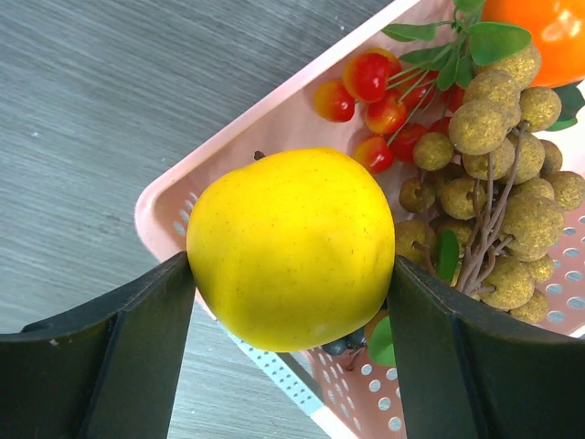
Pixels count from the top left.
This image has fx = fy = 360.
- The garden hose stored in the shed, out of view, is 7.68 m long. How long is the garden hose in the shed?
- 7.68 m
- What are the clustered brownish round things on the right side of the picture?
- A bunch of longan-like fruit
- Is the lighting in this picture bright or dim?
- Bright
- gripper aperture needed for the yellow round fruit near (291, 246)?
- Close to 0.071 m.
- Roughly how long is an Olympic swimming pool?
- An Olympic swimming pool is 50 metres long.
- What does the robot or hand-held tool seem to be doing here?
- Picking up or placing fruit
